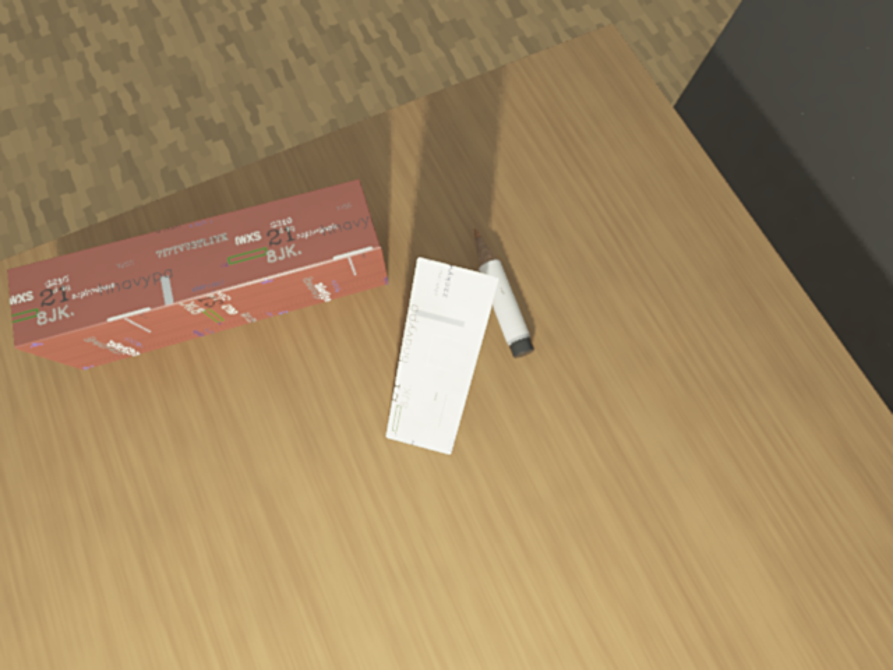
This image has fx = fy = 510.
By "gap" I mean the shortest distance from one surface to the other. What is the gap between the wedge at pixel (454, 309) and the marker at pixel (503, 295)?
14 mm.
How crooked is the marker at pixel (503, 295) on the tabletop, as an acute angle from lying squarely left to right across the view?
71 deg.
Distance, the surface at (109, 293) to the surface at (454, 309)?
226 mm.
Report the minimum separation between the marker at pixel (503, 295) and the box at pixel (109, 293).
73 mm.
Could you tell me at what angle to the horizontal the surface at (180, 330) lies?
90 deg.
